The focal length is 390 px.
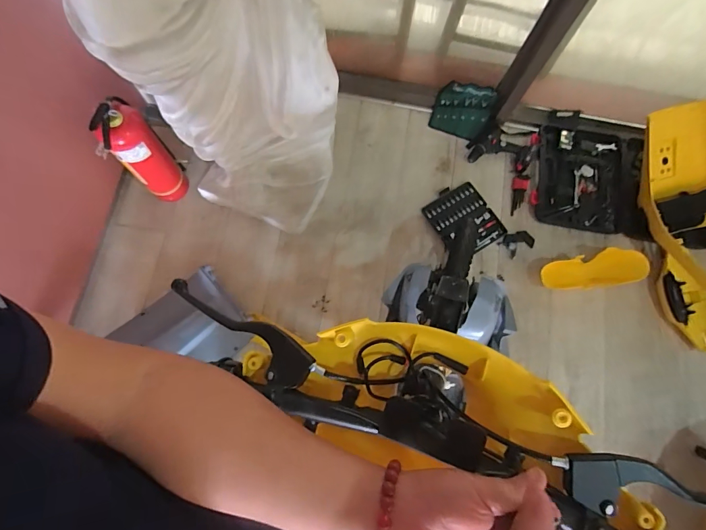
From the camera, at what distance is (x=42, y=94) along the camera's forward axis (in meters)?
1.154

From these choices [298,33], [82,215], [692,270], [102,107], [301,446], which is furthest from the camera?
[82,215]

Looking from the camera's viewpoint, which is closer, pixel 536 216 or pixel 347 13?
pixel 536 216

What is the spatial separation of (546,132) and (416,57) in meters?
0.614

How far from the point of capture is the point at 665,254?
1353mm

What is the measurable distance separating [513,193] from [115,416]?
1441 mm

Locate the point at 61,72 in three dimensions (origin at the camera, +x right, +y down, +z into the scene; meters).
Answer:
(-0.845, -0.557, 1.129)

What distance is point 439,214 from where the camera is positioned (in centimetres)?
140.9

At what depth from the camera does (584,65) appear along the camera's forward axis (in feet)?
5.047

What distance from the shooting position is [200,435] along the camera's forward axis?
0.285 m

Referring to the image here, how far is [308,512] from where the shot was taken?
277mm

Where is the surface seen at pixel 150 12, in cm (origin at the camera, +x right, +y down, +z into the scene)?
(-32.7, -40.6, 62.7)

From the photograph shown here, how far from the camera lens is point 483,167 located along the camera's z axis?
4.850ft

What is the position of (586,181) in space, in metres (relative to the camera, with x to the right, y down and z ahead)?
(0.868, -0.309, 1.445)

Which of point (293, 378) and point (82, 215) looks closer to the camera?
point (293, 378)

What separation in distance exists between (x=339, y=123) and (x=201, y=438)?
134.5 centimetres

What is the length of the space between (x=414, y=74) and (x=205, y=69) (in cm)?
116.5

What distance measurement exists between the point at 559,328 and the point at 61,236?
1744 millimetres

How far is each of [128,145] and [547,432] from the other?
3.855 ft

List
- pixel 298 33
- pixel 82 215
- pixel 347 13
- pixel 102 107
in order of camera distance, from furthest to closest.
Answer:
1. pixel 347 13
2. pixel 82 215
3. pixel 102 107
4. pixel 298 33

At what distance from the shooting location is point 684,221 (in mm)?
1390

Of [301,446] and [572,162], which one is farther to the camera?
[572,162]

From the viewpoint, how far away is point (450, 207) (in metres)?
1.404
